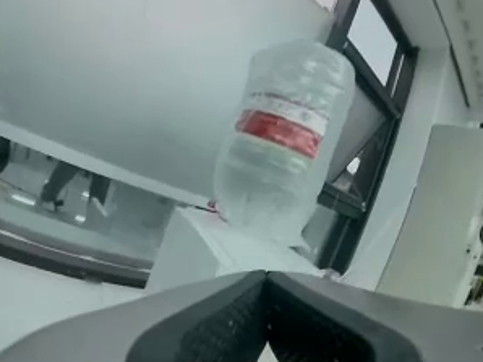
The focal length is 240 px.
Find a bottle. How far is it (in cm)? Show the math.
Position in the image: (276, 153)
Edge pixels: (250, 229), (315, 42)
Size in pixels = √((315 - 250)² + (229 - 42)²) = 198 px
Real size ≈ 42.2 cm
Depth = focal length × real size / size in pixels = 240 × 42.2 / 198 = 51.2 cm
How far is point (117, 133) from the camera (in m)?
0.802
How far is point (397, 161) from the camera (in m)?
1.718
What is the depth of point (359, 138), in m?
1.699
